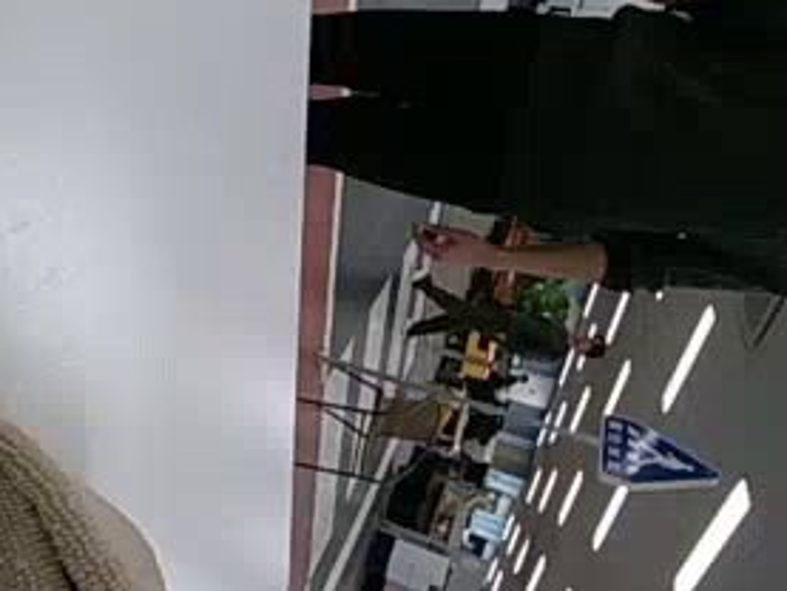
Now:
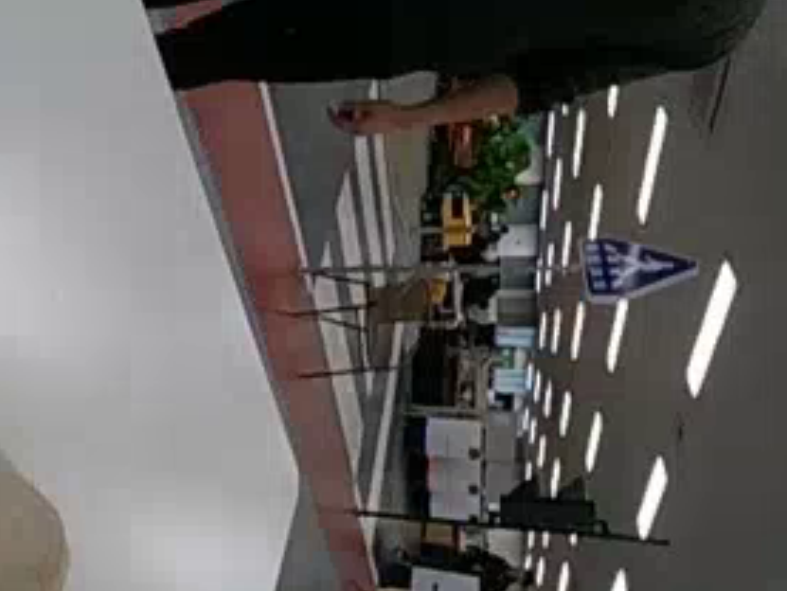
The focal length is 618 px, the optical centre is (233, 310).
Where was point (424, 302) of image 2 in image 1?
[430, 426]
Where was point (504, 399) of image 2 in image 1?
[477, 542]
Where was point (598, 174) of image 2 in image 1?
[630, 351]
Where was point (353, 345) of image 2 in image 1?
[348, 447]
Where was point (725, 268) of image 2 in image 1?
[741, 487]
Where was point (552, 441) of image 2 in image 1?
out of view
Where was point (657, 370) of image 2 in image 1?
[643, 567]
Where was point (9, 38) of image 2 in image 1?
[189, 99]
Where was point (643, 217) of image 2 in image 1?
[667, 406]
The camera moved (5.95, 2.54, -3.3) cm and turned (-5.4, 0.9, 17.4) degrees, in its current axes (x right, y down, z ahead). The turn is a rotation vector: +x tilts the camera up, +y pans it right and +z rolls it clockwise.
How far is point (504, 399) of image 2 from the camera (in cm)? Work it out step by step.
In image 1: (477, 542)
Lens distortion: small
Corrected for the turn = (477, 542) rotated by (5.4, -0.9, -17.4) degrees = (508, 399)
Parallax in x = 508 - 504 = 4 px, too small to triangulate
Estimated depth ≈ 766.7 cm
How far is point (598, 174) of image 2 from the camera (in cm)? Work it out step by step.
In image 1: (630, 351)
Lens distortion: small
Corrected for the turn = (630, 351) rotated by (5.4, -0.9, -17.4) degrees = (605, 175)
Parallax in x = 605 - 598 = 7 px, too small to triangulate
Estimated depth ≈ 692.5 cm
